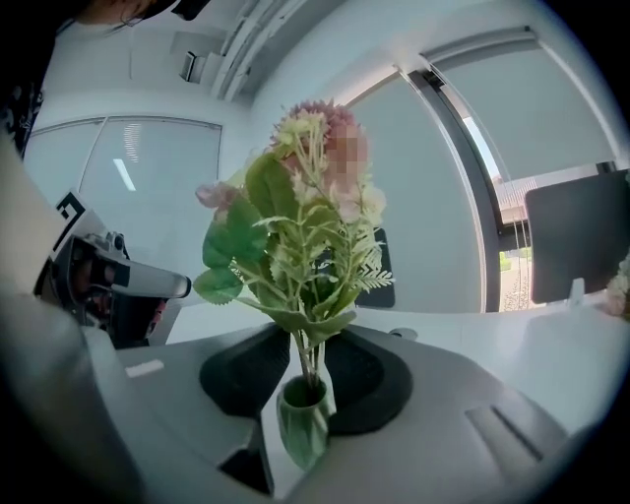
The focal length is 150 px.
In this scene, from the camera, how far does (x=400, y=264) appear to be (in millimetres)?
512

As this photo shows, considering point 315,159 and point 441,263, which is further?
point 441,263

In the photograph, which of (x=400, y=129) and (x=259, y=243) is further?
(x=400, y=129)

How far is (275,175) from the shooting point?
78mm

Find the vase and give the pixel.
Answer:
[300, 427]

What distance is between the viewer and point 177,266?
0.791 metres

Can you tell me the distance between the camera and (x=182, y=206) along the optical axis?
840 millimetres

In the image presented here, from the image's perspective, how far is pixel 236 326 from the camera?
1.487ft

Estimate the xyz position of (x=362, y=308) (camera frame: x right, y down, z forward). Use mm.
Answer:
(163, 195, 465)

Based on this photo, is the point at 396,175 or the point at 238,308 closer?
the point at 396,175

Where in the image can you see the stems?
[308, 362]

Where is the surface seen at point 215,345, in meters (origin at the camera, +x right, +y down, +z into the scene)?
(-0.054, 0.052, 0.064)

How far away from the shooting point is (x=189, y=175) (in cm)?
87.2

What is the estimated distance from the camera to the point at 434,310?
421mm

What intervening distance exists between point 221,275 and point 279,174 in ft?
0.245

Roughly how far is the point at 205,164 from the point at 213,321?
1.191 m

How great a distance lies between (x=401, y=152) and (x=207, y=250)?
660mm

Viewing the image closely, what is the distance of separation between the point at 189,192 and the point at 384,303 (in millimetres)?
1364

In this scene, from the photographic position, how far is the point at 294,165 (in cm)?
7.8
